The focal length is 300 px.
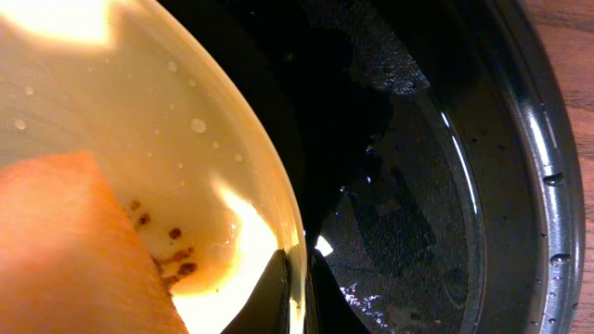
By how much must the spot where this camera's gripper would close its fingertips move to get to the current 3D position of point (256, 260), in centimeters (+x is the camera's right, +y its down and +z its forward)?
(-1.2, -0.3, 0.7)

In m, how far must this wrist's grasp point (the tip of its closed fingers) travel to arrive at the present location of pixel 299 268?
0.004

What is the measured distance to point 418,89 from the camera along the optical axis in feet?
0.261

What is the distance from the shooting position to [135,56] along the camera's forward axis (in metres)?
0.082

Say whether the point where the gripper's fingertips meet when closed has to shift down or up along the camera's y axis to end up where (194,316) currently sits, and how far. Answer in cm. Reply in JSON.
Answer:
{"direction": "down", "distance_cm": 2.2}

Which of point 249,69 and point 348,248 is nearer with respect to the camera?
point 249,69

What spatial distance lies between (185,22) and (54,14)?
3.4cm

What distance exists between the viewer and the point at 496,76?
0.254 feet

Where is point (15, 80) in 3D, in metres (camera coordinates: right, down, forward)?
(-0.078, -0.024, 0.084)

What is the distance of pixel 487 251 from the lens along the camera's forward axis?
0.111 metres

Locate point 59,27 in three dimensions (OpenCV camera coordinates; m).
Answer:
(-0.062, -0.037, 0.079)

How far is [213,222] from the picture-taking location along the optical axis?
0.323ft

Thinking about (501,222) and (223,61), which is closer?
(223,61)

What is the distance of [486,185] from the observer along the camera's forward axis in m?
0.100

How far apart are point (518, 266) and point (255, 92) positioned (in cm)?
11.5

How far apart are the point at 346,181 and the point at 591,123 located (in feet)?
0.230

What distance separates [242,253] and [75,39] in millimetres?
79

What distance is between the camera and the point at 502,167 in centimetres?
9.7

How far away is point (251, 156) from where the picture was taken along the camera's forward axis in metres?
0.090

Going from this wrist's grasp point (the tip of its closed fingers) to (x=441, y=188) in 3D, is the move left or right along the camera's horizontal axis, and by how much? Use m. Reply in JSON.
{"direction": "right", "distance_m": 0.050}

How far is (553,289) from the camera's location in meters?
0.113

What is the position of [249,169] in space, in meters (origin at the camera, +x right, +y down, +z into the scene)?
(-0.014, 0.001, 0.092)

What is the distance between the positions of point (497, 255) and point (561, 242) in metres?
0.021
